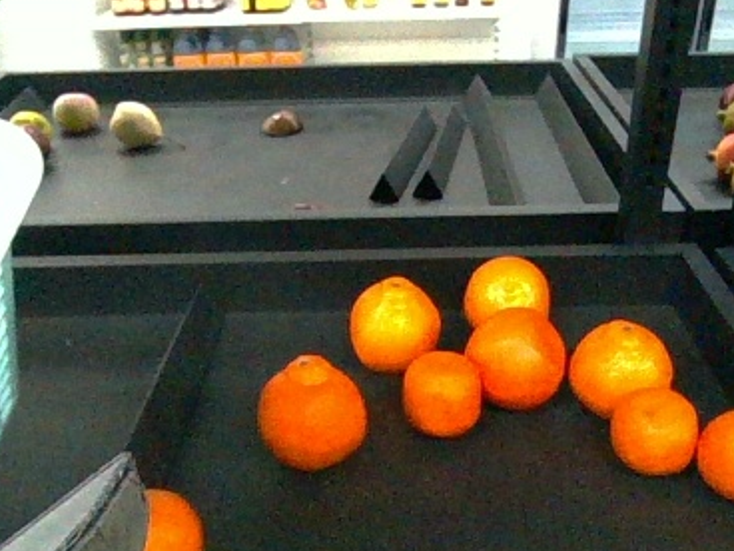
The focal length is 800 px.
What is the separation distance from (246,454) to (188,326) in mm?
141

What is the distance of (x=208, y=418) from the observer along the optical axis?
738 millimetres

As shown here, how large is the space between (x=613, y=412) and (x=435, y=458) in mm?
171

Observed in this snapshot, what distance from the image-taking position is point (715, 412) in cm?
75.8

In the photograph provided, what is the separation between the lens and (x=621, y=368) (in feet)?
2.38

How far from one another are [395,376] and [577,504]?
229 mm

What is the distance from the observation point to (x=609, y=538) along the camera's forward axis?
633mm

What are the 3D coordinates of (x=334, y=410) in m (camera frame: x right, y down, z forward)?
(-0.028, 0.117, 0.689)

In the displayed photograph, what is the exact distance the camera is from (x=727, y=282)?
0.85m

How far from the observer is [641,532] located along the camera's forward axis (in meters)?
0.64

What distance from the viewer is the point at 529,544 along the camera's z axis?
24.87 inches

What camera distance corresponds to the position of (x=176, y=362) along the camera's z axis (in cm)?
70.4

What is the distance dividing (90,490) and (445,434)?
2.179 feet

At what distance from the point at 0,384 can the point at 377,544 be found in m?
0.35

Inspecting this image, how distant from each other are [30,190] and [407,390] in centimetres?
45.1

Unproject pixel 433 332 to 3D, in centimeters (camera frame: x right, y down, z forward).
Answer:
(6.9, 5.9, 81.6)

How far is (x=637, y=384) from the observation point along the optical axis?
71.7cm

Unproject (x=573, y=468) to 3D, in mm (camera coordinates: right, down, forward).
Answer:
(185, 173, 702)
